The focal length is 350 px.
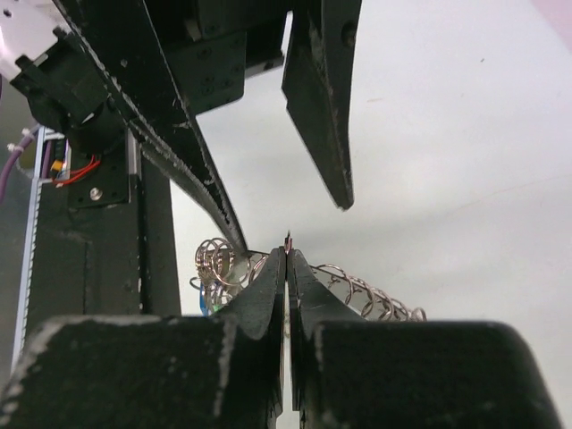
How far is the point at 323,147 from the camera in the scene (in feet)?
0.569

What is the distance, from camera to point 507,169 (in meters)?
0.502

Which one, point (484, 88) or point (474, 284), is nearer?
point (474, 284)

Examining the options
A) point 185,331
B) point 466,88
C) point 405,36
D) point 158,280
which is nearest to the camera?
point 185,331

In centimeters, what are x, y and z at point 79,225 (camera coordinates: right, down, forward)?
(-25.4, 1.1, 41.8)

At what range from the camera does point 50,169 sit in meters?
0.451

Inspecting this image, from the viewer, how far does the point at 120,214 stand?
1.402 feet

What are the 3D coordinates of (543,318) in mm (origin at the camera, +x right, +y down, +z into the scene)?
(302, 122, 411)

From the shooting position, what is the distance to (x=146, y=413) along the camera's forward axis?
0.029 meters

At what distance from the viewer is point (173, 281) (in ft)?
1.321

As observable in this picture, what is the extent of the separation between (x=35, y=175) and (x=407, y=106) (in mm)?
535

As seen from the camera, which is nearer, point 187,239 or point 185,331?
point 185,331

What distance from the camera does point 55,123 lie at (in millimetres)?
372

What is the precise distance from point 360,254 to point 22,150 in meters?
0.463

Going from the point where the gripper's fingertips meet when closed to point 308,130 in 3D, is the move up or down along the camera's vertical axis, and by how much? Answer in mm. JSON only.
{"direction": "up", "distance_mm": 61}

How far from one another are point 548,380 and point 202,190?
1.446 feet

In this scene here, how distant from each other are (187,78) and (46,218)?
36.3 cm

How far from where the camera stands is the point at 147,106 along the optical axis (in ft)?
0.408

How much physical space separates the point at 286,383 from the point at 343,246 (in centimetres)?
34.4

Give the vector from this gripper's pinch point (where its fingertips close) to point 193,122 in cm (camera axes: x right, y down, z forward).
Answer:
(-3.7, -5.4, -1.0)

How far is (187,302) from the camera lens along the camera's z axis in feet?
1.283

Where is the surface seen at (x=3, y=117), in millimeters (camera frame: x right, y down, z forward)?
(-403, -139, 485)

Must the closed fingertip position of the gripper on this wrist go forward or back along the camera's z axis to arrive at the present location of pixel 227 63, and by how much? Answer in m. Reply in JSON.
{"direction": "forward", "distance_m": 0.021}

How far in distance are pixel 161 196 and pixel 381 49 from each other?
43.5 centimetres

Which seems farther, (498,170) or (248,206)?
(498,170)

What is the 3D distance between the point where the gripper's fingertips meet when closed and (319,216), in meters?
0.305

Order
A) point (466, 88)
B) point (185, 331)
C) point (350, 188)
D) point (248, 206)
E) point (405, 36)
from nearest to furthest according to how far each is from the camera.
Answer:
point (185, 331) < point (350, 188) < point (248, 206) < point (466, 88) < point (405, 36)
